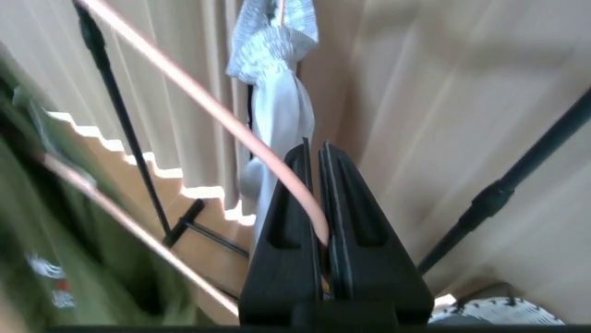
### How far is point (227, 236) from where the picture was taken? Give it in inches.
It's about 45.9 inches away.

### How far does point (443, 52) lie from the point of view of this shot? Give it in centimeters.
The camera is 52.2 centimeters from point (443, 52).

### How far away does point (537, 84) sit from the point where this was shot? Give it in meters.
Its depth is about 0.490 meters.

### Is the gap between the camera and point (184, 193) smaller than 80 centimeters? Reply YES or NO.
NO

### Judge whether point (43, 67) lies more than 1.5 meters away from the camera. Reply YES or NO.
NO

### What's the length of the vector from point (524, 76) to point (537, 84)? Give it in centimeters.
It comes to 2.6 centimeters.

